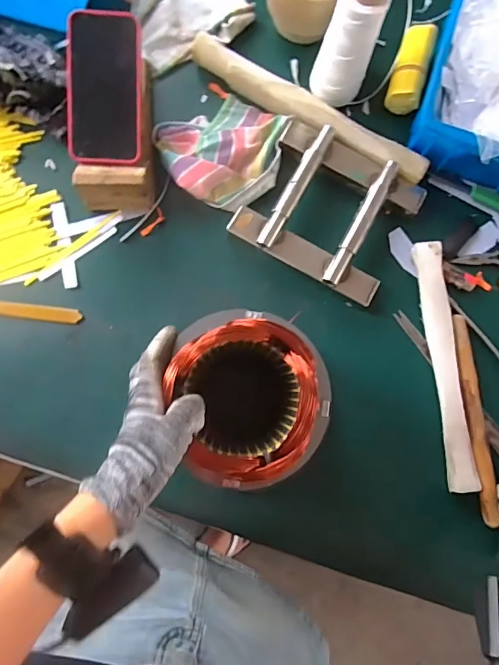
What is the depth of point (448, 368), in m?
0.542
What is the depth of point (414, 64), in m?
0.588
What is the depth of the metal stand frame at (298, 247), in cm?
57.1
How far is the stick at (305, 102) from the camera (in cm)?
59.1
